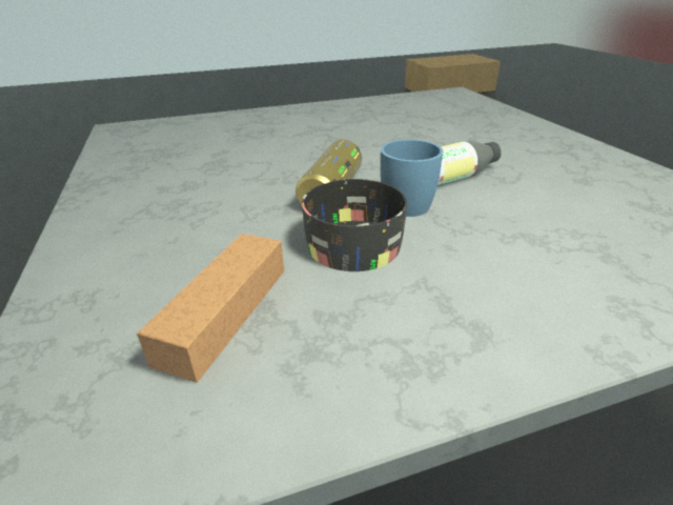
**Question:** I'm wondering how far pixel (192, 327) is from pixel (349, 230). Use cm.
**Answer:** 16.3

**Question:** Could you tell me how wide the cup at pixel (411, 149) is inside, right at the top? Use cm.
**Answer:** 6.6

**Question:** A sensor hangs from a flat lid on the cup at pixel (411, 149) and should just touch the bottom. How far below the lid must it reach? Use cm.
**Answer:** 7.1

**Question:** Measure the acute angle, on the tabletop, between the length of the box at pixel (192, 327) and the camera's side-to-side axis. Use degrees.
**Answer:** 70

